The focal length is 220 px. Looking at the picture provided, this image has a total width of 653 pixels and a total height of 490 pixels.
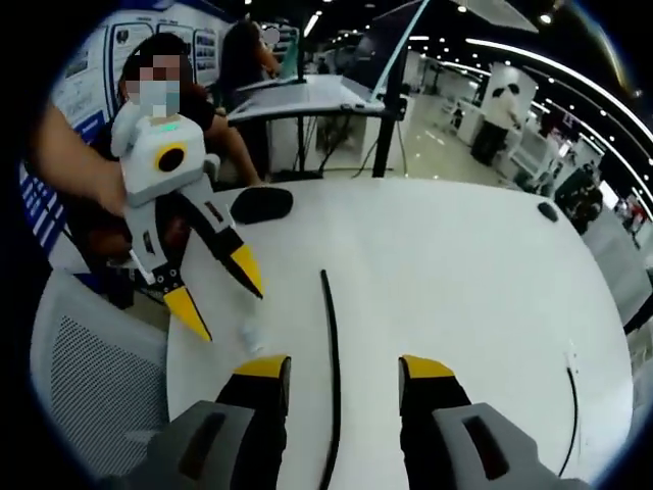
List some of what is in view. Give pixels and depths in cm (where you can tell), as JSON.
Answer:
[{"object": "gland", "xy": [252, 333], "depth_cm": 20.7}, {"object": "cable", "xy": [334, 341]}]

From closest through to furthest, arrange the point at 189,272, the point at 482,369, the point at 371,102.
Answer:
the point at 482,369 → the point at 189,272 → the point at 371,102

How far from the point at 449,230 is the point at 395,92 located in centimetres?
32.9

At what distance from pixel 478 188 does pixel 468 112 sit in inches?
146.50

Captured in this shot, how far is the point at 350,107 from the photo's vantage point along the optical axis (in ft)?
0.943

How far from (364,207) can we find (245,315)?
245 mm

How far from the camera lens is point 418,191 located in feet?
1.304

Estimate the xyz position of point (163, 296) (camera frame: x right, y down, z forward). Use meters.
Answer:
(-0.143, 0.035, 0.134)

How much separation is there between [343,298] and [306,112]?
28.8 cm

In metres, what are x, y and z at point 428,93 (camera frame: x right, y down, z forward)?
(2.219, -3.906, 3.829)

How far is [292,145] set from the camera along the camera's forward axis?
142.4 centimetres

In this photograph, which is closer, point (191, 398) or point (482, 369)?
point (191, 398)

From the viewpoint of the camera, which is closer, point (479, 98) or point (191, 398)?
point (191, 398)

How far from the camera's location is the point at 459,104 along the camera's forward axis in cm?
284.1

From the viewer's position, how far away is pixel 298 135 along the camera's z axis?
125.8 cm

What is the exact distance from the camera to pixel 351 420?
0.159 meters

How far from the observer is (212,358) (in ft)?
0.596

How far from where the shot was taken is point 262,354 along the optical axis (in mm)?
194
